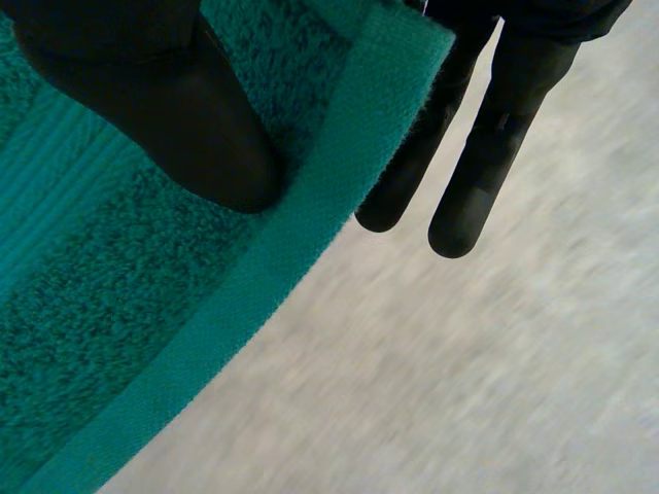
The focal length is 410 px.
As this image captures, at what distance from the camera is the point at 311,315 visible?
53.6 cm

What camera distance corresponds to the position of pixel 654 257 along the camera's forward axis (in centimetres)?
58.0

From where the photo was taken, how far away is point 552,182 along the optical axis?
0.56 metres

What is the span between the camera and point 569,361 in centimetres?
57.4

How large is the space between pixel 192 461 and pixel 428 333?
0.36 metres

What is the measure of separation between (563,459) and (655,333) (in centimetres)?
22.5

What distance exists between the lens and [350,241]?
0.53m

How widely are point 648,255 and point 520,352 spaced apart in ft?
0.77

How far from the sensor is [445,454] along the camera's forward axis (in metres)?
0.56

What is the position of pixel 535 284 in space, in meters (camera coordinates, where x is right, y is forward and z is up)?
(0.294, 0.565, -0.057)

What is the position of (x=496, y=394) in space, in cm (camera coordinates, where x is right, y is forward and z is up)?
(23.9, 56.5, -21.2)

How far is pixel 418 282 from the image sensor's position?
0.55 meters

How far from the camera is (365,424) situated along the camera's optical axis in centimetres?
54.7

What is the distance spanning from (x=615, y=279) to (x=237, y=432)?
0.57m

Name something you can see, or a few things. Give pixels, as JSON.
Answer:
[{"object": "towel", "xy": [125, 310]}]
